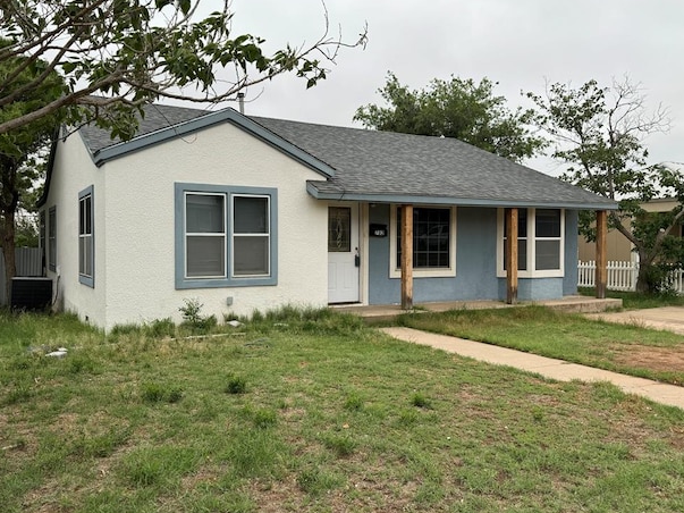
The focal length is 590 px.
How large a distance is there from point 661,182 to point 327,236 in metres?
11.1

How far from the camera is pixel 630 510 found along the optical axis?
11.1ft

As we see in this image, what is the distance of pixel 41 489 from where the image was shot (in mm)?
3592

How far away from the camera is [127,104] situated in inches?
196

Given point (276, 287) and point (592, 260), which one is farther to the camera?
point (592, 260)

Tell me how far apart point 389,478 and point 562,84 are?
16873mm

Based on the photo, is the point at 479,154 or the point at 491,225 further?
the point at 479,154

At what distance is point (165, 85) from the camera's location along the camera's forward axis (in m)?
4.53

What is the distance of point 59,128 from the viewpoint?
42.4 feet

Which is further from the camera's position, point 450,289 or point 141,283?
point 450,289

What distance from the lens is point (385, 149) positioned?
1442 centimetres

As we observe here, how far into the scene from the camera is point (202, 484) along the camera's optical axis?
3.63 meters

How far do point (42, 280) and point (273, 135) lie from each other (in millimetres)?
6331

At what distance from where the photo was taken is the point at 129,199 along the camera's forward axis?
9.08 metres

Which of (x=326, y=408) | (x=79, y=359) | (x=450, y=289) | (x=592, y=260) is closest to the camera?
(x=326, y=408)

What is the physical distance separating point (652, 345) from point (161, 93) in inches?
306

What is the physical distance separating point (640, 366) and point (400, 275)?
553cm

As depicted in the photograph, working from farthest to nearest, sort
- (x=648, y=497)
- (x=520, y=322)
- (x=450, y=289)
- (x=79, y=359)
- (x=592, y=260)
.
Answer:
(x=592, y=260) > (x=450, y=289) > (x=520, y=322) > (x=79, y=359) > (x=648, y=497)

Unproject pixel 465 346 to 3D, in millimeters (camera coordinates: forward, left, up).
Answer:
(8520, -1792, -1307)

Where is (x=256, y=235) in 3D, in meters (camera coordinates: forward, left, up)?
(10.09, 1.47, 0.36)

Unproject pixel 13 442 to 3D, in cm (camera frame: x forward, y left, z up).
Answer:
(437, 246, -139)

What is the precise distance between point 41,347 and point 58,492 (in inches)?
183

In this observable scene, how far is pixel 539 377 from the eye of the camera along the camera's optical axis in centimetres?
653
